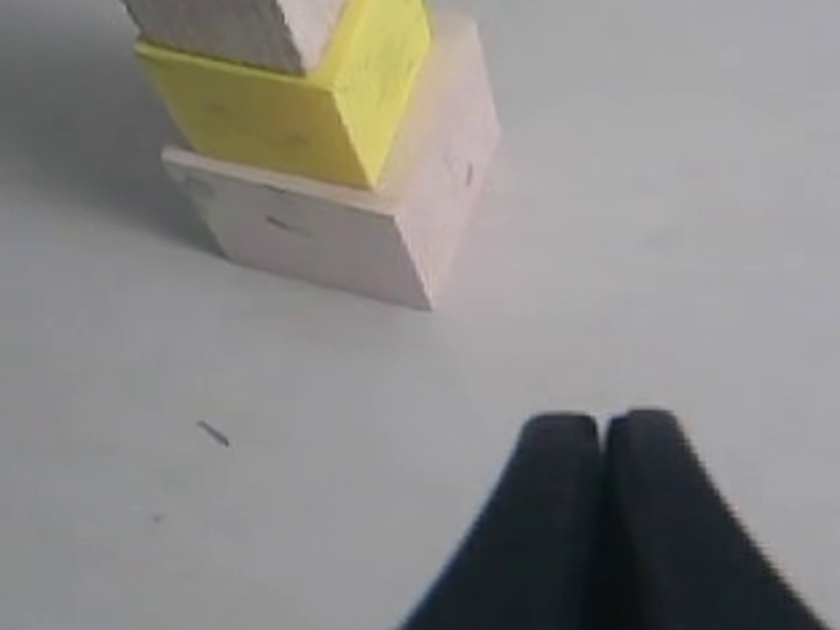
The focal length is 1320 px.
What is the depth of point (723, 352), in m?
0.459
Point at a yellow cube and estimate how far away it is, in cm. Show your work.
Location: (326, 127)
Endpoints: (194, 146), (430, 26)
Apparent size = √((430 − 194)² + (146 − 26)²) = 265 px
Real size ≈ 8.2 cm
Distance from the camera = focal length × real size ÷ apparent size = 1320 × 8.2 ÷ 265 = 40.8 cm
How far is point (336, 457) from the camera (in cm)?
45.1
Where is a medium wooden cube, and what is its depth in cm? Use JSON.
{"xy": [264, 14], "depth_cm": 33.5}
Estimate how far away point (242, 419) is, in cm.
46.0
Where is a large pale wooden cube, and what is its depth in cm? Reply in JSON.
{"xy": [385, 242], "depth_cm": 42.7}
